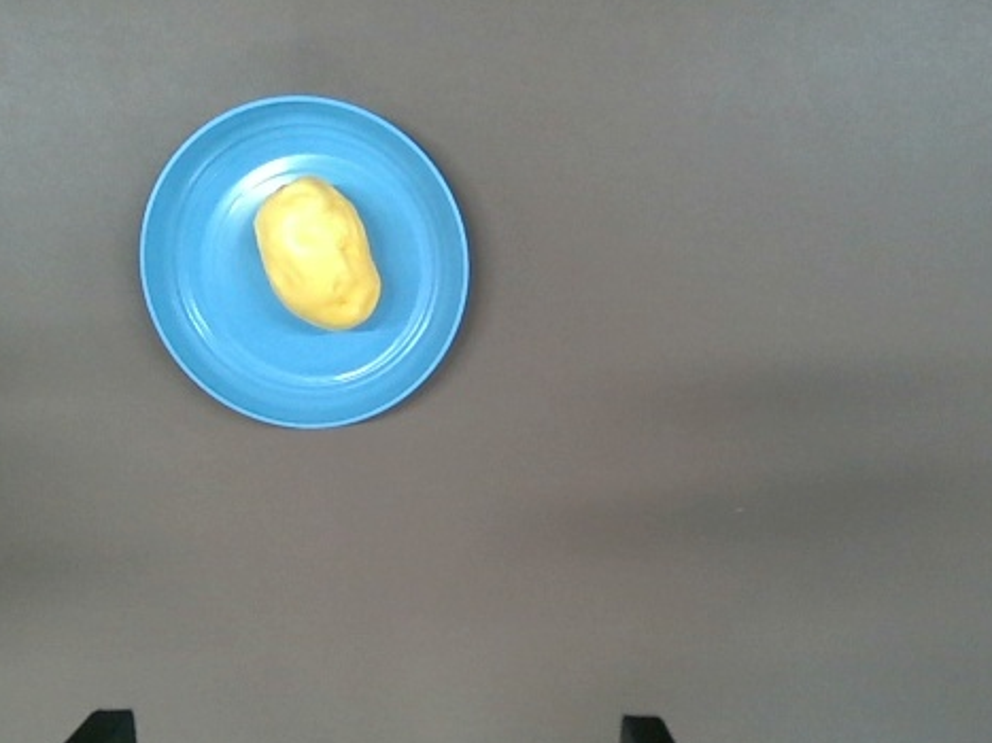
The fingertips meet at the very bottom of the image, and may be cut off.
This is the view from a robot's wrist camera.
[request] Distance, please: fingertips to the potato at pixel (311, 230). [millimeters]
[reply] ~350 millimeters
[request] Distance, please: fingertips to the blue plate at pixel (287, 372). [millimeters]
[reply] ~388 millimeters
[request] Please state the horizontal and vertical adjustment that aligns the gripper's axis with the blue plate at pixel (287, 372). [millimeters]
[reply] 84 millimeters to the left / 57 millimeters up
